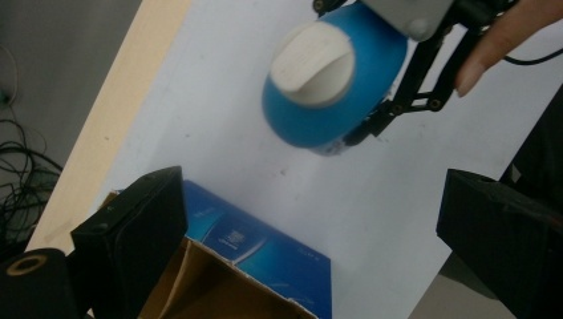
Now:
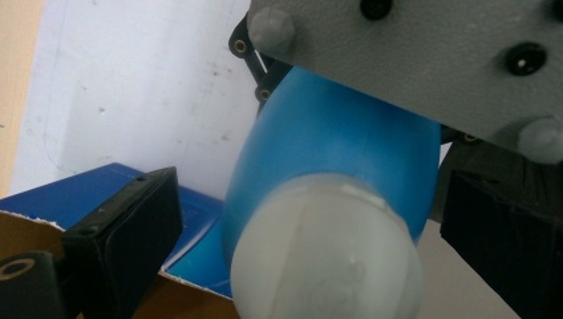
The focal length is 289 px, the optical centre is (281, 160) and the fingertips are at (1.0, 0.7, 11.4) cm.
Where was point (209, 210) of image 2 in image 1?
[263, 231]
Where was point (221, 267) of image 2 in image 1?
[275, 274]
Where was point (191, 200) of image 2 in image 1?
[249, 221]
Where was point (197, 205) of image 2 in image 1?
[253, 225]
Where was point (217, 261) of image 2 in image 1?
[273, 267]
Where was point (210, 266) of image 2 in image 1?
[267, 271]
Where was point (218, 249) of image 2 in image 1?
[274, 258]
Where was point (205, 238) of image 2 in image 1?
[262, 249]
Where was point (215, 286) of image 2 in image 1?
[273, 286]
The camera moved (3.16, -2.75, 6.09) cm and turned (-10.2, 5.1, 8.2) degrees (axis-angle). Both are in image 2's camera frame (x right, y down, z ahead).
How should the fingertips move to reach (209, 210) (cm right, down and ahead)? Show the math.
In image 1: (263, 231)
Lens distortion: small
With the camera's turn undone = (263, 231) rotated by (10.2, -5.1, -8.2) degrees = (244, 182)
Disparity in x = 244 - 209 = 35 px
Pixels from centre = 244 - 281 = -37 px
Depth = (focal length * move right - pixels from centre * move ahead) / disparity = (289 * 3.16 - (-37) * 6.09) / 35 = (913.24 - (-225.33)) / 35 = 1138.57 / 35 = 32.5 cm
Right of the camera = (x - centre x) * depth / focal length = (209 - 281) * 32.5 / 289 = -8.1 cm
Down from the camera = (y - centre y) * depth / focal length = (210 - 160) * 32.5 / 289 = 5.6 cm
Offset = (right, down, depth) - fingertips = (-8.1, 5.6, 32.5) - (1.0, 0.7, 11.4) = (-9.1, 4.9, 21.1) cm
Between the fingers? no
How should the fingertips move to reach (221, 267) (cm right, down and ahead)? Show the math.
In image 1: (275, 274)
Lens distortion: small
With the camera's turn undone = (275, 274) rotated by (10.2, -5.1, -8.2) degrees = (262, 220)
Disparity in y = 220 - 267 = -47 px
Pixels from centre = 220 - 160 = 60 px
Depth = (focal length * move down - pixels from centre * move ahead) / disparity = (289 * (-2.75) - 60 * 6.09) / (-47) = (-794.75 - 365.4) / (-47) = -1160.15 / (-47) = 24.7 cm
Right of the camera = (x - centre x) * depth / focal length = (221 - 281) * 24.7 / 289 = -5.1 cm
Down from the camera = (y - centre y) * depth / focal length = (267 - 160) * 24.7 / 289 = 9.1 cm
Offset = (right, down, depth) - fingertips = (-5.1, 9.1, 24.7) - (1.0, 0.7, 11.4) = (-6.1, 8.4, 13.3) cm
Between the fingers? no
